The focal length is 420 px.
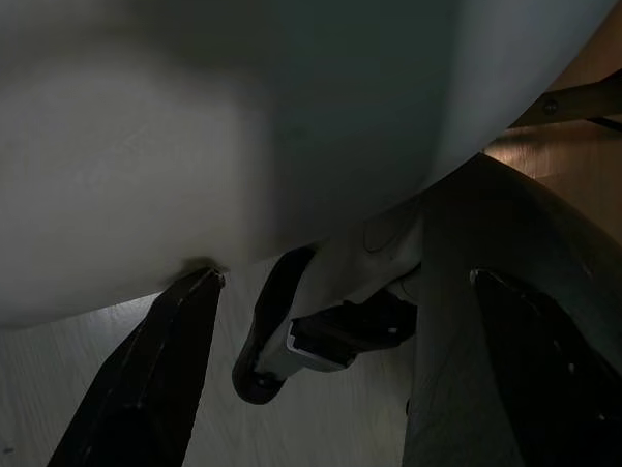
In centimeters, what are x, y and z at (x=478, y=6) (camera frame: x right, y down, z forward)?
(3.1, -4.1, 7.7)

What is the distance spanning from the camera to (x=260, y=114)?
83mm

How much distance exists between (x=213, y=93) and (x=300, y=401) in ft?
1.97

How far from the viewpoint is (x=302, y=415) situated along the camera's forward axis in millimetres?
616

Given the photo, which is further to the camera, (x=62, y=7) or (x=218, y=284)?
(x=218, y=284)

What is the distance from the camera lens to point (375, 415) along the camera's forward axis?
64.4 centimetres

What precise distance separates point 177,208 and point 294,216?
0.097 ft

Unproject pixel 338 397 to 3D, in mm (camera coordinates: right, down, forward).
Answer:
(42, 245, 627)

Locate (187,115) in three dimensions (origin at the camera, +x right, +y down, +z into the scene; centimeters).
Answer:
(-2.3, -2.2, 7.9)

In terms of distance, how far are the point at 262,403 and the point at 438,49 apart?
1.673 ft

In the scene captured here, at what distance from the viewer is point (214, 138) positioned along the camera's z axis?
84mm

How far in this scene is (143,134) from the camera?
80mm

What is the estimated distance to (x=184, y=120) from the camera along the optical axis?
0.08 metres

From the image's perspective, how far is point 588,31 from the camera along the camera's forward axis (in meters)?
0.10

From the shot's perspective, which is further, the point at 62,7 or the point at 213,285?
the point at 213,285

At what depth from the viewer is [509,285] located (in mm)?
97

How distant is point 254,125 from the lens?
84 mm

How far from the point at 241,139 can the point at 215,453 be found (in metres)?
0.62

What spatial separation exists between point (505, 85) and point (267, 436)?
2.013 feet

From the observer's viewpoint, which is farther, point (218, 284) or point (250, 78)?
point (218, 284)

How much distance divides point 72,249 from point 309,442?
61.3cm
